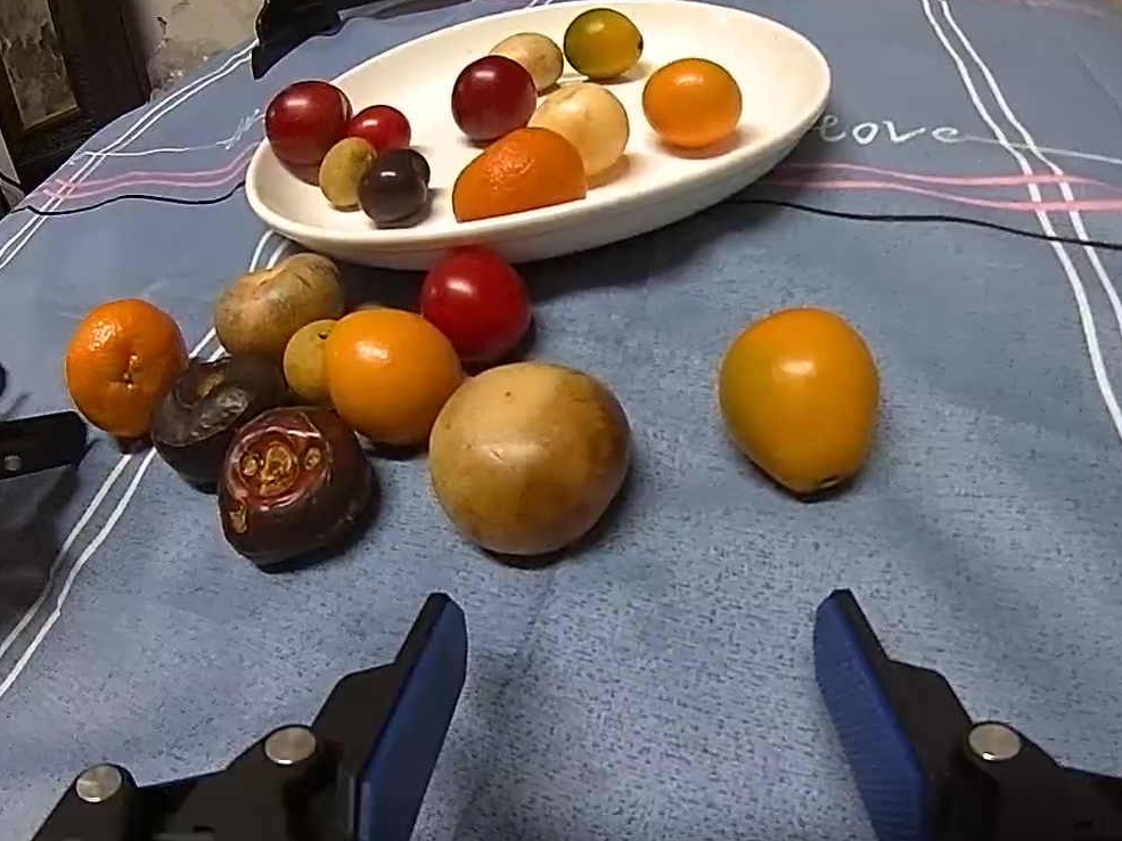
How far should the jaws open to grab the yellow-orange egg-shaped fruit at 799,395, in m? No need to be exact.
About 0.04 m
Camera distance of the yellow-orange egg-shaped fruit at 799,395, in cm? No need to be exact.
About 15 cm
